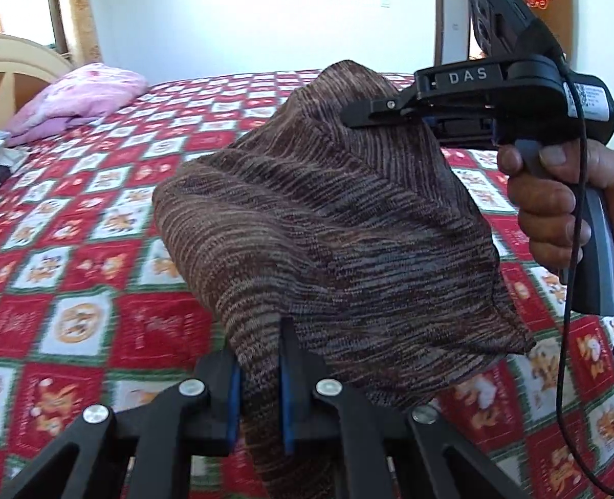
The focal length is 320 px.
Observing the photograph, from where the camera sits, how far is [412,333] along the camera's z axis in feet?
0.491

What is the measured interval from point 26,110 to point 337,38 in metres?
1.984

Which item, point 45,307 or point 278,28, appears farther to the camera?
point 278,28

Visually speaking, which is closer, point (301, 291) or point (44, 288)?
point (301, 291)

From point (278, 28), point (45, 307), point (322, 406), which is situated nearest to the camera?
point (322, 406)

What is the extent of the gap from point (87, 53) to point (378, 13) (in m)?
1.963

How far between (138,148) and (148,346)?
18.80 inches

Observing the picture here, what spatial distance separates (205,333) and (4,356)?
0.209m

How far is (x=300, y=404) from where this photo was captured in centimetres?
7.3

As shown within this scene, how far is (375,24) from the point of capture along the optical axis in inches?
72.63

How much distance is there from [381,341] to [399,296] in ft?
0.092

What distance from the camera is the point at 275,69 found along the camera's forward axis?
1932 mm

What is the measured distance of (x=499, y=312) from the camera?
17.6cm

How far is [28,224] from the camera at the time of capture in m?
0.335

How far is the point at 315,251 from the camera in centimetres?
15.6

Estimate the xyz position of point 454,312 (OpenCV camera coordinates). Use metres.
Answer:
(0.086, 0.036, 0.164)

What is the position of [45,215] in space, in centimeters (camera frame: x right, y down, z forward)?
(-39.5, -5.2, 35.4)

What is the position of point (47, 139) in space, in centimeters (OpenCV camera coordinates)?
(-80.5, -35.6, 69.0)

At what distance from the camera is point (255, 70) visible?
6.258ft

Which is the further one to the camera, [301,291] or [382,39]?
[382,39]

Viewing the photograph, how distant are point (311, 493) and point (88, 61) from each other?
1.902 metres

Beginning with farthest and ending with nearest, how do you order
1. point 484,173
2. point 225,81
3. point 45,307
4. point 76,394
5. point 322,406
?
point 225,81
point 484,173
point 45,307
point 76,394
point 322,406

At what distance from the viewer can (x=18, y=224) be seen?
0.335 m
